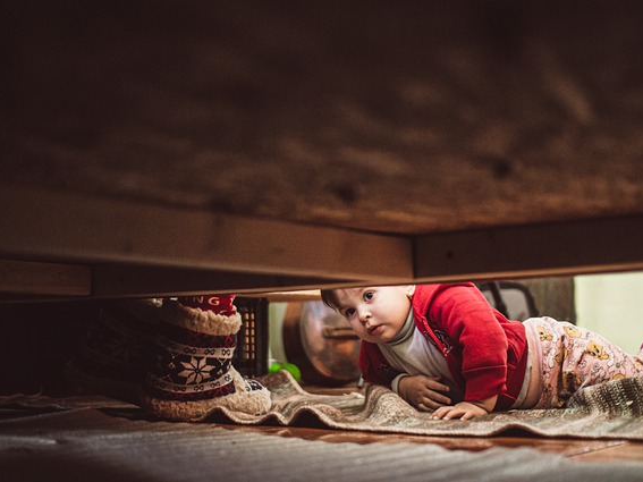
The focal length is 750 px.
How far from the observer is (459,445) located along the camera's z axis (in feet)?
3.41

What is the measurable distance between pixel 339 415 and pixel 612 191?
30.0 inches

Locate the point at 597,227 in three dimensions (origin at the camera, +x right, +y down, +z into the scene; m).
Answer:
(0.30, -0.01, 0.83)

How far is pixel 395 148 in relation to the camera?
0.56 m

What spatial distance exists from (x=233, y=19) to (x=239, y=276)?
0.84 m

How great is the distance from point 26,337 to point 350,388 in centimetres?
102

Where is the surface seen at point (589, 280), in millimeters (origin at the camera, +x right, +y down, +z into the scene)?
(1227, 182, 3437)

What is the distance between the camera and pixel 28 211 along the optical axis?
677 millimetres

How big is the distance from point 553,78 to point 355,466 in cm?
59

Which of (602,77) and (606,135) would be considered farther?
(606,135)

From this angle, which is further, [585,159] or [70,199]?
[70,199]

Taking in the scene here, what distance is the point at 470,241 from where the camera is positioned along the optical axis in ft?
3.04

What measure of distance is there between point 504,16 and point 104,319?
143 centimetres

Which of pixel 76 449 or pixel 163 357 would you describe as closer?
pixel 76 449

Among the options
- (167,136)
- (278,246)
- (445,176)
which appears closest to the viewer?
(167,136)

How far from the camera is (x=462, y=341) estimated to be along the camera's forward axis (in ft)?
4.57

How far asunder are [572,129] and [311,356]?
2353 millimetres

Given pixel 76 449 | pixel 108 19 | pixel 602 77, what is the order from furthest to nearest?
pixel 76 449, pixel 602 77, pixel 108 19

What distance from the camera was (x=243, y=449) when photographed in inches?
40.9

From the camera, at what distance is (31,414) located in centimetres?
153

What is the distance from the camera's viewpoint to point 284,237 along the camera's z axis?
2.87 ft

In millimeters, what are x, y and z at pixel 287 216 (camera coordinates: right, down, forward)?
(-38, -28, 836)

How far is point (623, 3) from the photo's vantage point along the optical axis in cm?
36
